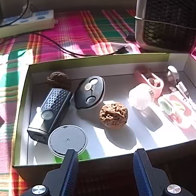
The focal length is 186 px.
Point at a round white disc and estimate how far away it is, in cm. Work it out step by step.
Pixel: (67, 142)
Edges: (47, 145), (86, 135)
Size in the image = sqrt((86 - 47)^2 + (145 - 135)^2) = 40 px
True size ≈ 3.4 cm
Depth = focal length * true size / size in the image = 186 * 3.4 / 40 = 15.8 cm
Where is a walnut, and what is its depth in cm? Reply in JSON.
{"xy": [113, 115], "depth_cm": 18.9}
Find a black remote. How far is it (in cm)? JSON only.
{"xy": [51, 114], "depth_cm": 18.5}
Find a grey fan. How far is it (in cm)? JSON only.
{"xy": [170, 18], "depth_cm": 26.6}
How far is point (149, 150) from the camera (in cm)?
14.6
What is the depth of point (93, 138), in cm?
19.4
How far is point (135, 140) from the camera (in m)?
0.194
